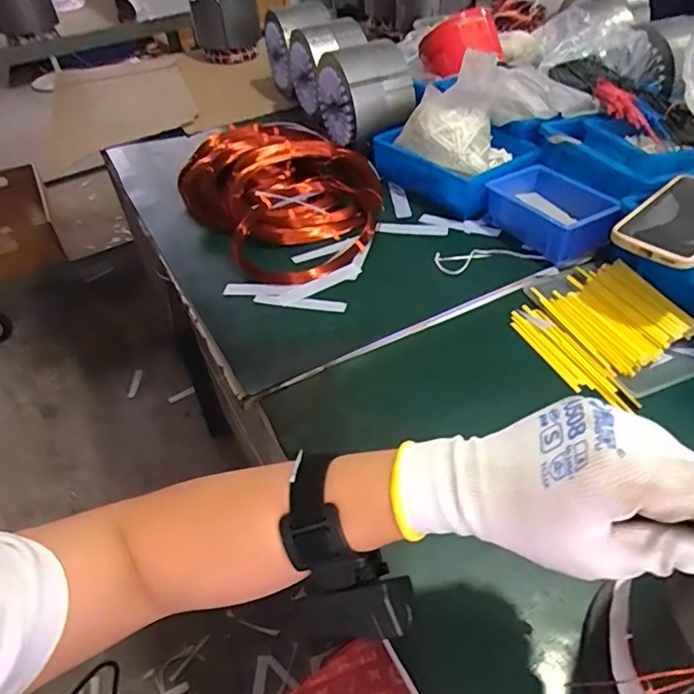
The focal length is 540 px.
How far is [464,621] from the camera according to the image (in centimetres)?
39.2

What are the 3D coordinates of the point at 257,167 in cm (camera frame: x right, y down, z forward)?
(-13.0, -26.1, 77.7)

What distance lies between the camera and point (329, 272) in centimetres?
66.3

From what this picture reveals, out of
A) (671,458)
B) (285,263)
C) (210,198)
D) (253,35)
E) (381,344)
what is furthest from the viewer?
(253,35)

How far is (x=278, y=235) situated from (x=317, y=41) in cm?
41.7

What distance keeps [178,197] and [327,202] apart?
9.32 inches

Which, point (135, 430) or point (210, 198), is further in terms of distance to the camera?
point (135, 430)

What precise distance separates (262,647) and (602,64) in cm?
124.7

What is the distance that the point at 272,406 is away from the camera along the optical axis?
0.529m

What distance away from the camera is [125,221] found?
1.849 m

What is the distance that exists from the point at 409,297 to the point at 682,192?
35.7 cm

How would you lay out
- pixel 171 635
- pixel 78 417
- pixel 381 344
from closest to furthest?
pixel 381 344
pixel 171 635
pixel 78 417

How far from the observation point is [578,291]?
60.1cm

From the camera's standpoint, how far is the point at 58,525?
0.312 metres

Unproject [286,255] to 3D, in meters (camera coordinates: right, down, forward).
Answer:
(-0.079, -0.120, 0.705)

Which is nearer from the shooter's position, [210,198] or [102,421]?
[210,198]

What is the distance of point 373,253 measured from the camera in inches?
27.11

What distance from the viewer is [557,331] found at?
57.0cm

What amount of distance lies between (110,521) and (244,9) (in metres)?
1.318

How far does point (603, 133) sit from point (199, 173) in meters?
0.565

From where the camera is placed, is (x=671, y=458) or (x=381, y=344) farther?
(x=381, y=344)

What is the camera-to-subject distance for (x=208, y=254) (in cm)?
74.3

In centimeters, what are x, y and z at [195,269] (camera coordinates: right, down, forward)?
(-21.0, -10.8, 74.1)
